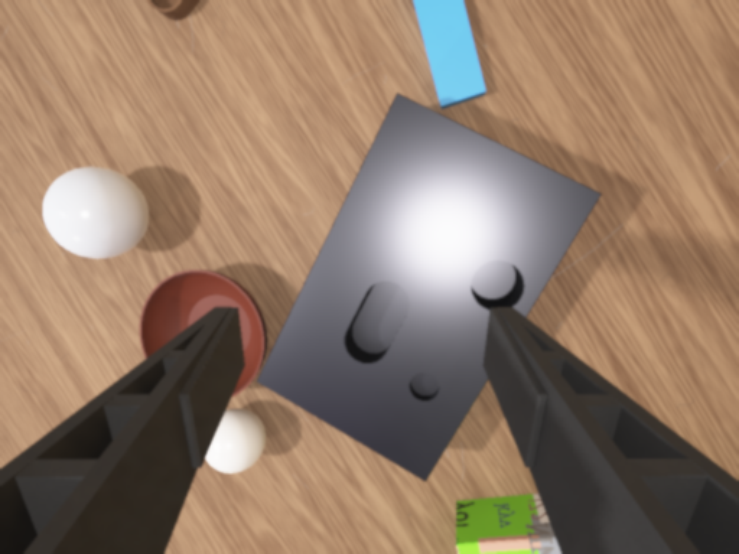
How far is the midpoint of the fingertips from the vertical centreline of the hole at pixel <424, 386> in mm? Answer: 61 millimeters
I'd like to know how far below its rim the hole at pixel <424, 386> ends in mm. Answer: 8 millimeters
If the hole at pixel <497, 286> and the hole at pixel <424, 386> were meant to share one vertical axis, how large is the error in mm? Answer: 67 millimeters
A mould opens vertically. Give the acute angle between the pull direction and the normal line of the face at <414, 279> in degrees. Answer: 0 degrees
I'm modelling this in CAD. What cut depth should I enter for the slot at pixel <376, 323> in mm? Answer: 20 millimeters
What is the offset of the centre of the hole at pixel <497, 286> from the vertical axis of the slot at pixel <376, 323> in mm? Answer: 67 millimeters
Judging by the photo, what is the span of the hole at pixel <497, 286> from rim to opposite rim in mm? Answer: 26 millimeters
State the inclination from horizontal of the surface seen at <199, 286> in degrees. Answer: 37 degrees
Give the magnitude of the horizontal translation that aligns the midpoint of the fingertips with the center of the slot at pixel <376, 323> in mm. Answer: 32 millimeters
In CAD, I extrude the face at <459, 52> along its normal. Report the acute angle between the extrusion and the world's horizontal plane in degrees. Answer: 90 degrees
